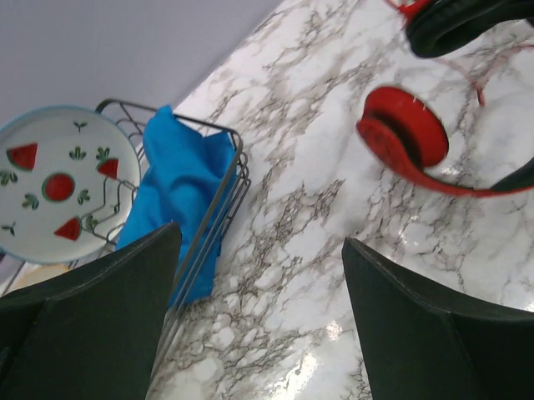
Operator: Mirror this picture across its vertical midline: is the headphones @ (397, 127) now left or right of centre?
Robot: Left.
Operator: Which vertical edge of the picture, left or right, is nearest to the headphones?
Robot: Right.
